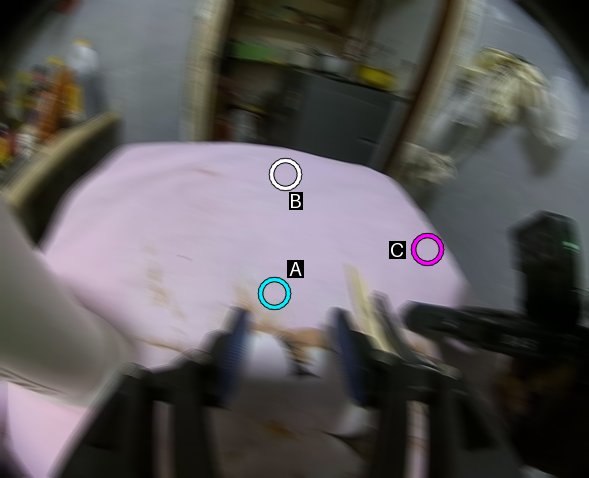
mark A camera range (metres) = 0.154
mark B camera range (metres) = 0.260
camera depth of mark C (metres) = 0.244
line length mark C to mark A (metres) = 0.204
